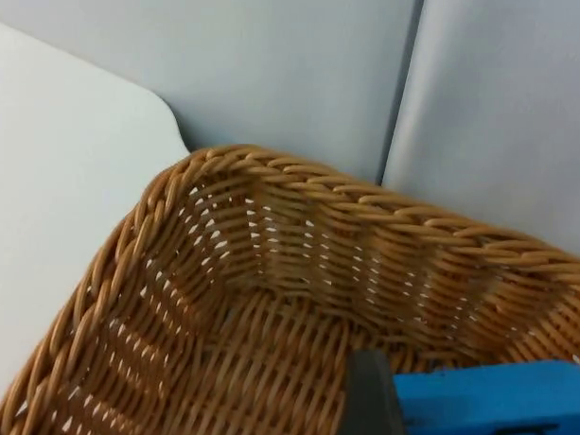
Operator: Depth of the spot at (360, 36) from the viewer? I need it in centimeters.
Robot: 22.1 cm.
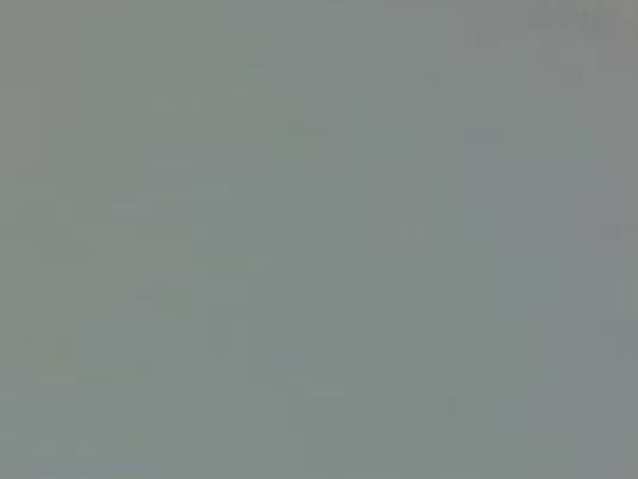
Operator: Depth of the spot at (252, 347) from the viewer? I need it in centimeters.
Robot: 52.2 cm.
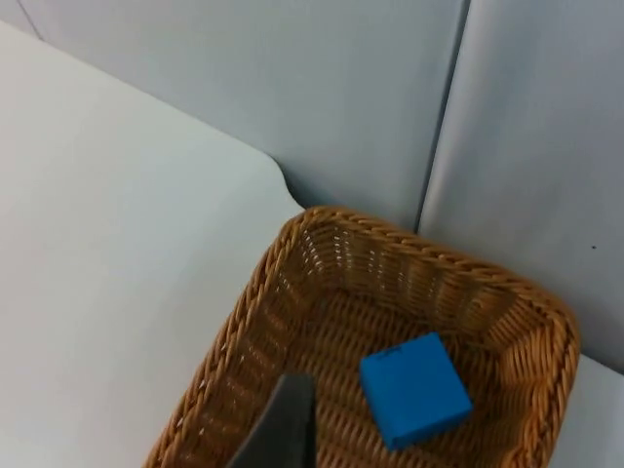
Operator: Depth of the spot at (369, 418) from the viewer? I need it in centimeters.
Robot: 38.6 cm.
